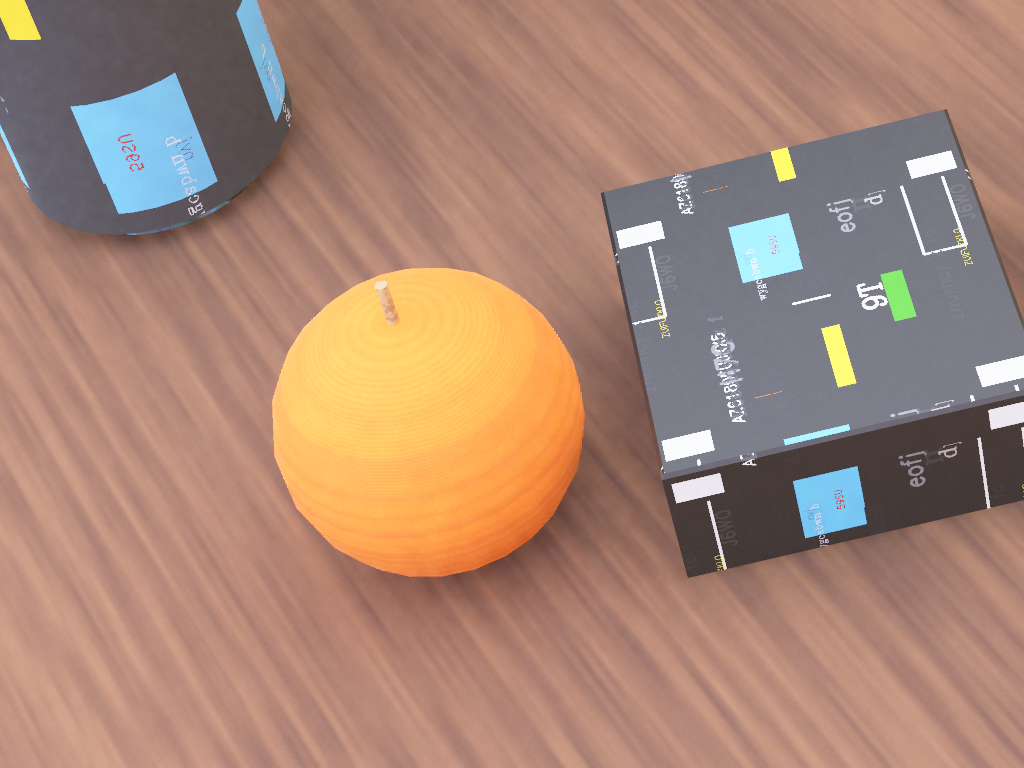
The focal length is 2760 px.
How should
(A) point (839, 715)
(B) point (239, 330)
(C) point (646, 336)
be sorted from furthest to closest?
(B) point (239, 330) → (C) point (646, 336) → (A) point (839, 715)

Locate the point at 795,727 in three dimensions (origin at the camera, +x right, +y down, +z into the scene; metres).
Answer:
(0.054, 0.066, 0.529)

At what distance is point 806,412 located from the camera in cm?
54.1

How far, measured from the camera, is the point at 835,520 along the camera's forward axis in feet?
1.811

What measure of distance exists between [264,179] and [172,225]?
0.028 meters

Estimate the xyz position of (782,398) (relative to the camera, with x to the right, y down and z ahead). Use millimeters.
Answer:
(53, 3, 545)

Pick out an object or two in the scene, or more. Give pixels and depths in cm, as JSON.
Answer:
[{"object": "box", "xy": [822, 342], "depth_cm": 55.3}]

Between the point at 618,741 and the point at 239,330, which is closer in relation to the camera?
the point at 618,741

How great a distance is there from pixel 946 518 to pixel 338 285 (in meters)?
0.163

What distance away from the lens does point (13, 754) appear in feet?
1.857

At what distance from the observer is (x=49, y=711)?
0.572 m

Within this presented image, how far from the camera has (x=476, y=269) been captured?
2.091 feet

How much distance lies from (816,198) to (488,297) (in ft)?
0.259

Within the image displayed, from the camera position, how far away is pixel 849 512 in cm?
55.1

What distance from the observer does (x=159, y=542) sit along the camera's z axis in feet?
1.964

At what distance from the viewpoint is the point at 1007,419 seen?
537mm

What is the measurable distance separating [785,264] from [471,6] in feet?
0.549

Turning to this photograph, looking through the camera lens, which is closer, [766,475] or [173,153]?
[766,475]
